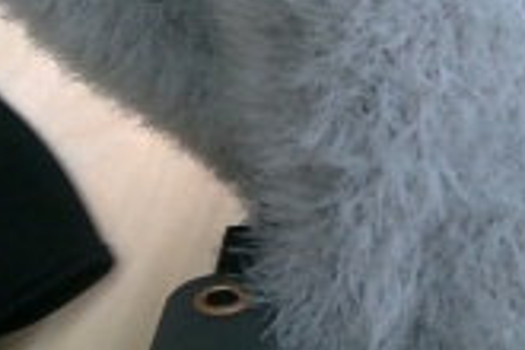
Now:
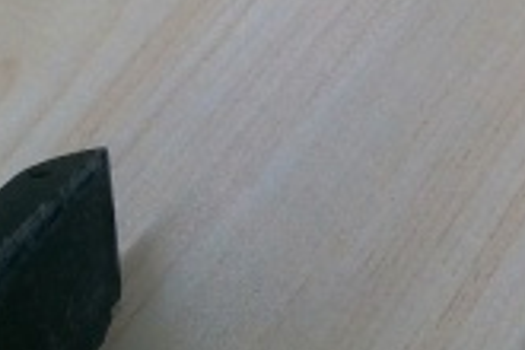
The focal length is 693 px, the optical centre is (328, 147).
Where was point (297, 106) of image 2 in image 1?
out of view
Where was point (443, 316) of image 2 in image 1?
out of view
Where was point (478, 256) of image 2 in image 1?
out of view
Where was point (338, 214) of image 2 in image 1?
out of view
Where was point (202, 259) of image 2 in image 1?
out of view
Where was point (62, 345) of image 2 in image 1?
on the gripper
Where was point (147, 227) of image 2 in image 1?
out of view
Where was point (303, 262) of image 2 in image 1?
out of view
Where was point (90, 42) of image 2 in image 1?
out of view
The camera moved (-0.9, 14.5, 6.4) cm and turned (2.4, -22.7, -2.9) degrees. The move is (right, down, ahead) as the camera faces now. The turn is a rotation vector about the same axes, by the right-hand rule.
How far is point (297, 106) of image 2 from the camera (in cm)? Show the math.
In image 1: out of view, so can't triangulate
Depth by eye ≈ 12.0 cm
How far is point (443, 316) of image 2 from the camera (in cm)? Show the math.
In image 1: out of view, so can't triangulate
Depth by eye ≈ 10.4 cm
